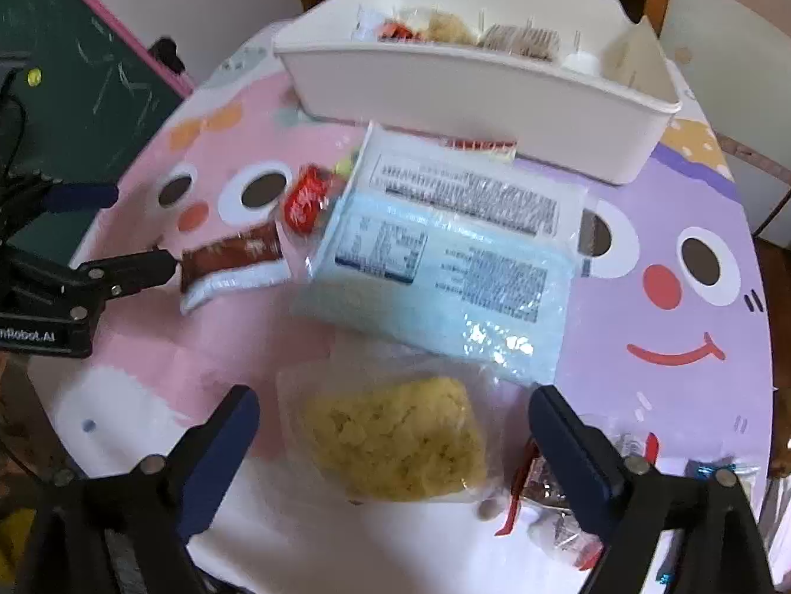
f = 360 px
What's farther from the viewpoint: the white bin @ column 481, row 88 or the yellow cake bag @ column 398, row 441? -> white bin
Give me the width of the blue bag @ column 440, row 259, please. Use centimeters. Just the number. -> 13.6
How far away from the viewer does the blue bag @ column 440, row 259 sit (centimeters)? Just the number. -> 18.4
what's the real distance the yellow cake bag @ column 398, row 441 to the blue bag @ column 440, row 259
Use centimeters. Just the number. -> 9.2
